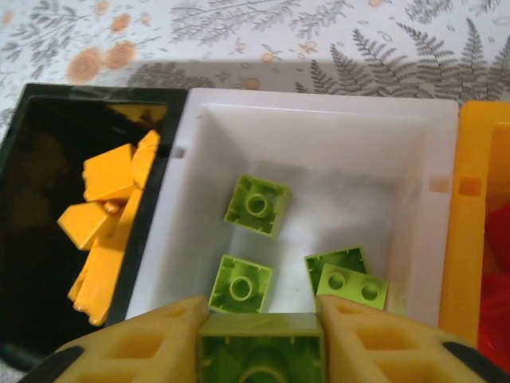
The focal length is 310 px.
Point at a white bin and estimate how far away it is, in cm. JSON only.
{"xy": [319, 120], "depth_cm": 13.9}
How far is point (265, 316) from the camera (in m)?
0.091
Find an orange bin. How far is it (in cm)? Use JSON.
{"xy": [470, 199], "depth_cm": 10.9}
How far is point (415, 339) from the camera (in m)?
0.064
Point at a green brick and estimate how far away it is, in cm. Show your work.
Position in the image: (260, 351)
Endpoints: (198, 347), (323, 347)
Size in pixels = 323 - 198 = 125 px
Actual size ≈ 3.1 cm
Depth = focal length * actual size / size in pixels = 310 * 3.1 / 125 = 7.7 cm
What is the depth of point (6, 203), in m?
0.187
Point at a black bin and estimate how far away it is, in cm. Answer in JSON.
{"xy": [96, 92], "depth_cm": 17.6}
